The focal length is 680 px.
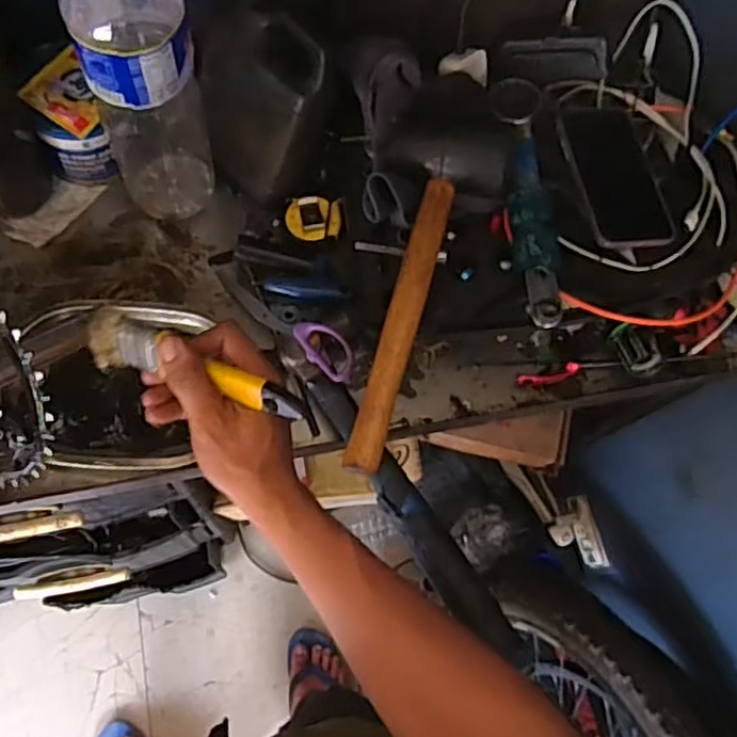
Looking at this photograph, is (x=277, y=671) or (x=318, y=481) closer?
(x=318, y=481)

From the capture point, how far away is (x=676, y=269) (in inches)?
25.10

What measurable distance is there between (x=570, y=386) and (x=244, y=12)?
44.9cm

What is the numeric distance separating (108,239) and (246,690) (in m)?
0.97

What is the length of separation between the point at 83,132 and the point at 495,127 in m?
0.38

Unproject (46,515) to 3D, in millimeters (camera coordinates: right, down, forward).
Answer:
(-324, 147, 668)

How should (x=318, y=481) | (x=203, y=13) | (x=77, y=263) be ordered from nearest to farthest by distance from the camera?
(x=203, y=13), (x=77, y=263), (x=318, y=481)

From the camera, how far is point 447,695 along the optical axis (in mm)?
419

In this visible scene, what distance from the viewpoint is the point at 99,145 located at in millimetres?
617

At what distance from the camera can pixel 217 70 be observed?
608 mm

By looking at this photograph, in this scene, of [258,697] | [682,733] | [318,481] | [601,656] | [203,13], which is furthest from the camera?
[258,697]

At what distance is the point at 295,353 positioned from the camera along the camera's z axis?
0.61 m

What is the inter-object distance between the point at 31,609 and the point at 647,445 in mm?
1124

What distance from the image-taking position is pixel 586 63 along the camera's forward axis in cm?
65.6

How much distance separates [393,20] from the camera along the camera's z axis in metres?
0.63

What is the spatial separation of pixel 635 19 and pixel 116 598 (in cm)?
115.7

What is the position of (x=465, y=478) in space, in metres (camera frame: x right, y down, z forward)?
(0.157, 0.180, 1.149)

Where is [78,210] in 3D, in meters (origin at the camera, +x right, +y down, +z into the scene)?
(-0.296, -0.161, 0.665)

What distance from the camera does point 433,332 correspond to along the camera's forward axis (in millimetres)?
633

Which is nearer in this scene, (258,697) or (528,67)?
(528,67)

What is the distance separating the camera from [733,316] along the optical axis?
0.69m

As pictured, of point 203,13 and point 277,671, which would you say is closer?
point 203,13

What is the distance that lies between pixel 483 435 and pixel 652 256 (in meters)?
0.47
